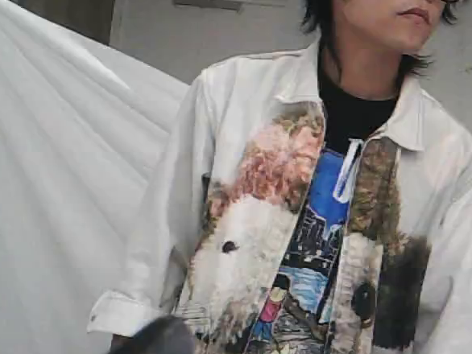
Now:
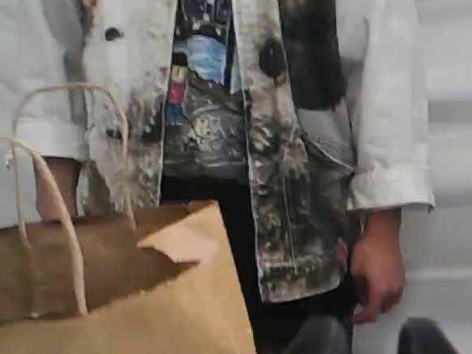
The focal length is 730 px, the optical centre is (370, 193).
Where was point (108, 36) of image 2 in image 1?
[224, 248]
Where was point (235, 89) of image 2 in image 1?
[324, 320]
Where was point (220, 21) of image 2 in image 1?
[328, 256]
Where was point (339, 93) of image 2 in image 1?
[410, 337]
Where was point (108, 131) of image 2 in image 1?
[197, 333]
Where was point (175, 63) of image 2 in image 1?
[277, 285]
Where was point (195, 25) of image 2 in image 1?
[307, 258]
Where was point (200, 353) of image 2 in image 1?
out of view
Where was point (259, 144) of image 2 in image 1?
out of view
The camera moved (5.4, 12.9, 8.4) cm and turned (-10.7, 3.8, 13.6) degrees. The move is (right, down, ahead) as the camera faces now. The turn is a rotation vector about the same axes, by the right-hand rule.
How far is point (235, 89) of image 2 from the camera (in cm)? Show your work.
Same point in image 1: (324, 320)
Lens distortion: small
Without the rotation = (324, 320) rotated by (10.7, -3.8, -13.6) degrees = (291, 197)
Disparity in y = 197 - 89 = 108 px
Pixels from centre = 197 - 193 = 4 px
Depth = (focal length * move down - pixels from centre * move ahead) / disparity = (730 * 12.9 - 4 * 8.4) / 108 = (9417 - 33.6) / 108 = 9383.4 / 108 = 86.9 cm
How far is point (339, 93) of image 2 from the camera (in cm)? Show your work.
Same point in image 1: (410, 337)
Lens distortion: small
Without the rotation = (410, 337) rotated by (10.7, -3.8, -13.6) degrees = (378, 192)
Disparity in y = 192 - 93 = 99 px
Pixels from centre = 192 - 193 = -1 px
Depth = (focal length * move down - pixels from centre * move ahead) / disparity = (730 * 12.9 - (-1) * 8.4) / 99 = (9417 - (-8.4)) / 99 = 9425.4 / 99 = 95.2 cm
